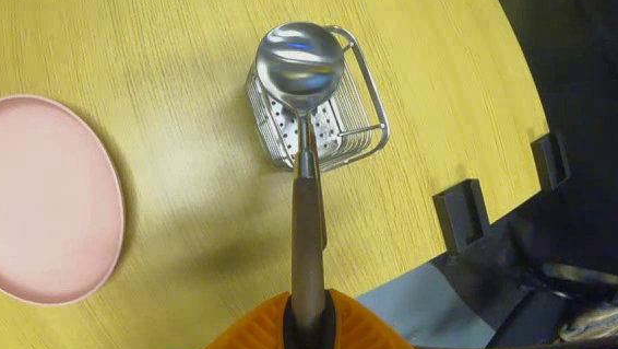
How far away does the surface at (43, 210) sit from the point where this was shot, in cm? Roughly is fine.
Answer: Roughly 26 centimetres.
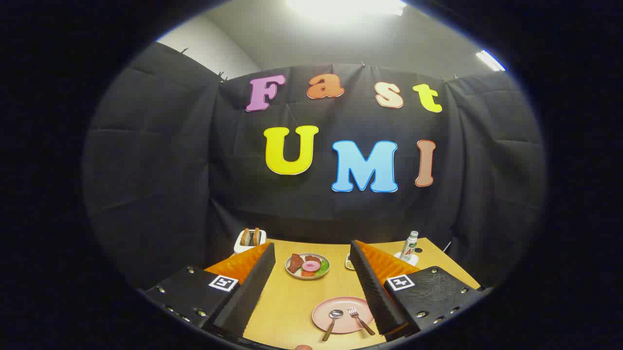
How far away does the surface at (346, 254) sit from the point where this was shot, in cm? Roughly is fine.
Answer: Roughly 74 centimetres.
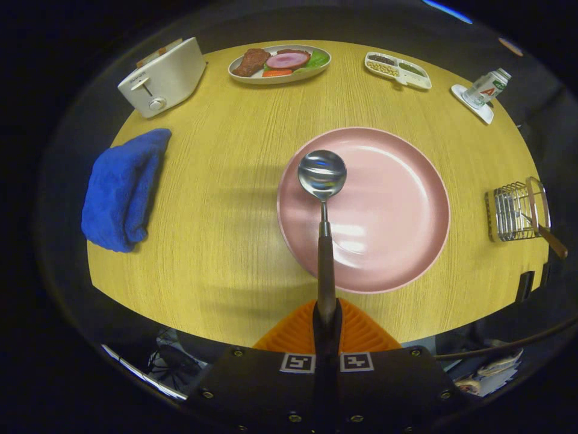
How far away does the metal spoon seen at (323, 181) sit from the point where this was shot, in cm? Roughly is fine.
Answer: Roughly 16 centimetres.
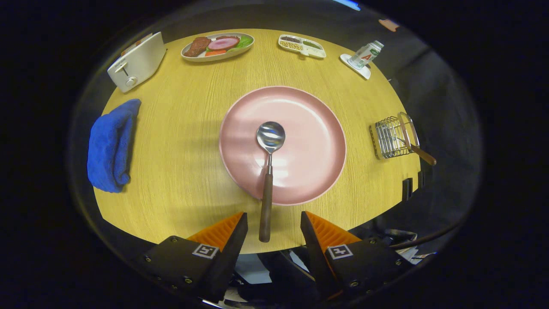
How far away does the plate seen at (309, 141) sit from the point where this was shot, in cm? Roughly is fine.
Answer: Roughly 23 centimetres.
